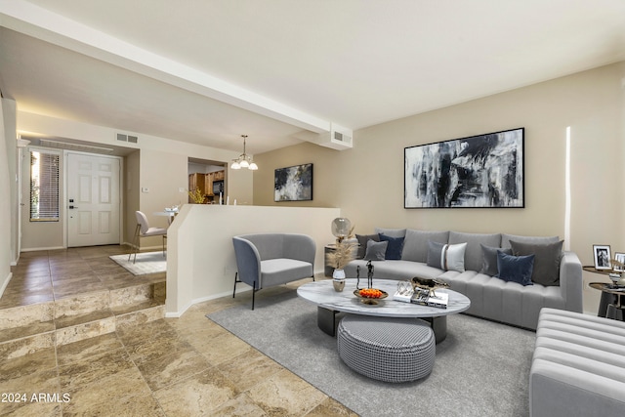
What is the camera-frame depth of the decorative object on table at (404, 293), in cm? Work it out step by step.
Opposite edges: (406, 281), (401, 301)
True span across the line of sight ≈ 20.2 cm
Span in pixels = sqrt((406 - 401)^2 + (301 - 281)^2) = 21 px
Focal length ≈ 270 px
Depth = focal length * true span / span in pixels = 270 * 20.2 / 21 = 259.7 cm
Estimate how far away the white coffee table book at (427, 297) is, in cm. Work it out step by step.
Opposite edges: (412, 293), (448, 300)
True span across the line of sight ≈ 32.3 cm
Span in pixels = sqrt((448 - 412)^2 + (300 - 293)^2) = 37 px
Depth = focal length * true span / span in pixels = 270 * 32.3 / 37 = 235.7 cm
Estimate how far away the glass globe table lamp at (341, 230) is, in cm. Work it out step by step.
Opposite edges: (340, 217), (340, 243)
True span across the line of sight ≈ 32.8 cm
Span in pixels = 243 - 217 = 26 px
Depth = focal length * true span / span in pixels = 270 * 32.8 / 26 = 340.6 cm
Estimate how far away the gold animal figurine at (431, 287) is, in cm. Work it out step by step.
Opposite edges: (411, 282), (448, 287)
True span across the line of sight ≈ 34.7 cm
Span in pixels = sqrt((448 - 411)^2 + (287 - 282)^2) = 37 px
Depth = focal length * true span / span in pixels = 270 * 34.7 / 37 = 253.2 cm
